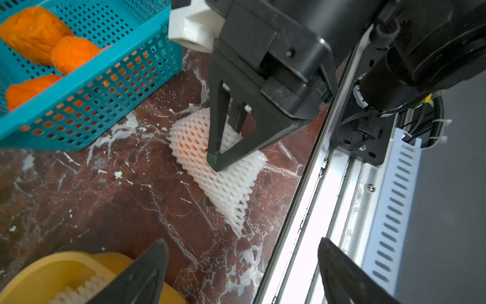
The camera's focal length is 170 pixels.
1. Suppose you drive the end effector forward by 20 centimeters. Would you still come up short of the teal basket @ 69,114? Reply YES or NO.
NO
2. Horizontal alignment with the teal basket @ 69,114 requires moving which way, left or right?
left
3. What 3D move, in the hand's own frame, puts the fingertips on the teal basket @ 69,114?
17.8 centimeters left, then 4.0 centimeters up, then 11.1 centimeters forward
